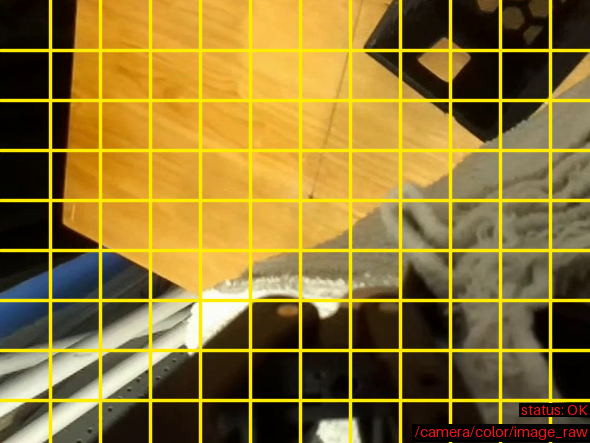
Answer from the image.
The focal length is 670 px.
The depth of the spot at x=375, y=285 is 14.8 centimetres.
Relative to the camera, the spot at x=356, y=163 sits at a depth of 49.0 centimetres.
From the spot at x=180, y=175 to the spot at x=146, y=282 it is 96.8 centimetres.
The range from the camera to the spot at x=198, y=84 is 52.1 centimetres.
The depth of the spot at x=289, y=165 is 51.7 centimetres.
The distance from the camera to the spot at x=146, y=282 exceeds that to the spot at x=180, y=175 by 92.4 centimetres.
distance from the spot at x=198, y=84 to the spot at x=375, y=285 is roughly 40.3 centimetres
